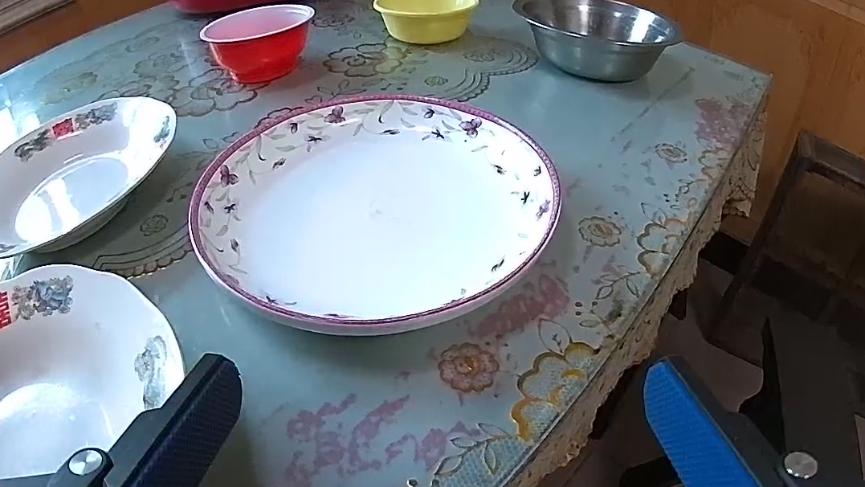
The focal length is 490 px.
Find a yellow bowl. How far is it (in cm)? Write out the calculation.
Pixel: (418, 14)
Edge pixels: (382, 16), (470, 16)
Apparent size = 470 - 382 = 88 px
Real size ~ 10.1 cm
Distance = focal length * real size / apparent size = 490 * 10.1 / 88 = 56.2 cm
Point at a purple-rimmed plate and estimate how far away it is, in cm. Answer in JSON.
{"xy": [365, 214], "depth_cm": 31.9}
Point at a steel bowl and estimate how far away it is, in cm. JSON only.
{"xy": [579, 40], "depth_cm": 44.1}
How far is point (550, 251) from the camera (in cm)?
30.3
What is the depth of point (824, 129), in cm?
93.8
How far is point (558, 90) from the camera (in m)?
0.473
